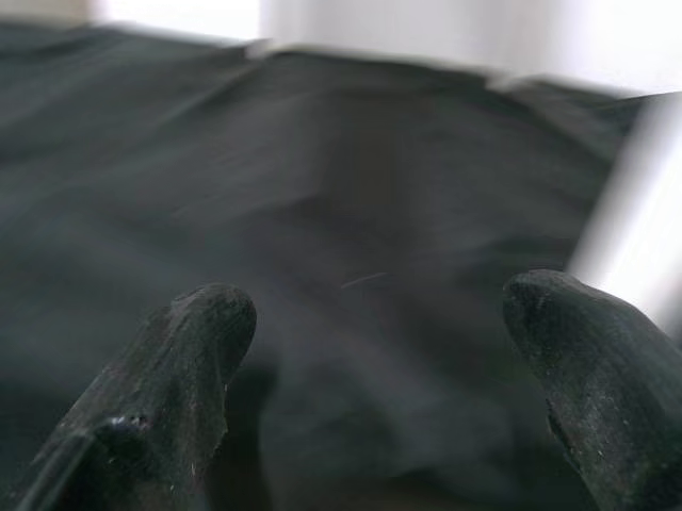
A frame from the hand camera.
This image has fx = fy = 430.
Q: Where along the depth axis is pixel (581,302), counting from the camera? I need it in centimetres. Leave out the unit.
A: 7.8
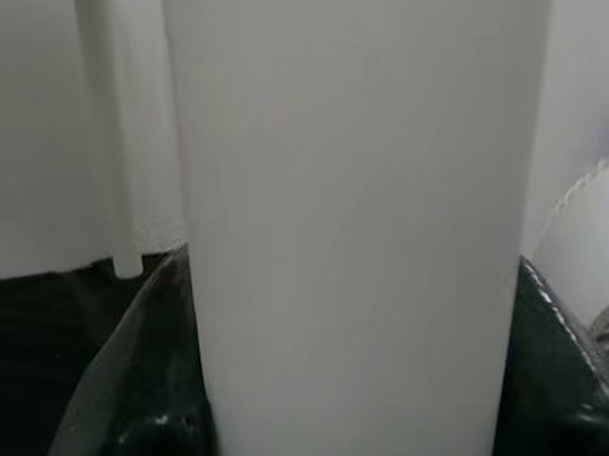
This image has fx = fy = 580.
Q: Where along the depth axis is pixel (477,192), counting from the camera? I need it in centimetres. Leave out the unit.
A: 5.6
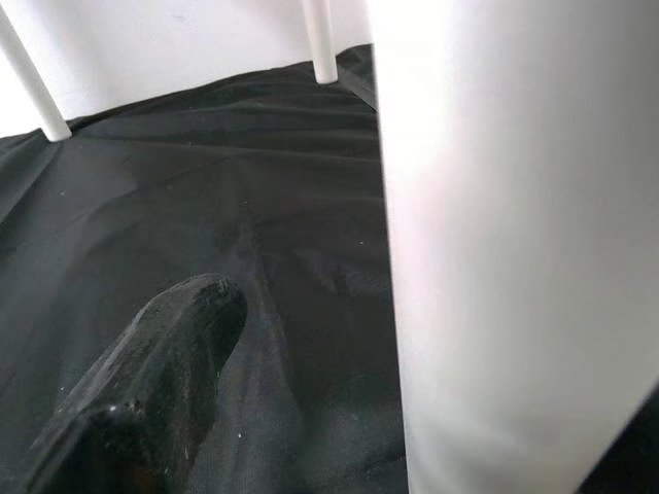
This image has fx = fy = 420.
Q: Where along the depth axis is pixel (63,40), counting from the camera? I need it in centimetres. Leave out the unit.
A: 49.7
